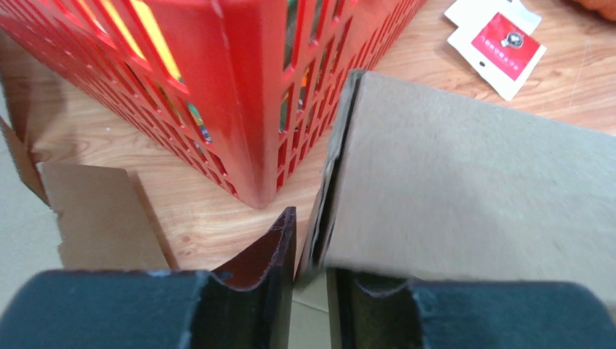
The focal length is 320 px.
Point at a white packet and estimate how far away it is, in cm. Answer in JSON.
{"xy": [501, 51], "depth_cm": 35.1}
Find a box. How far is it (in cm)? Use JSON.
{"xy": [467, 195], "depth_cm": 7.5}
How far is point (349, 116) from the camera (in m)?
0.090
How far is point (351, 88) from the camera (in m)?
0.094
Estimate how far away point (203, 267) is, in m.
0.236
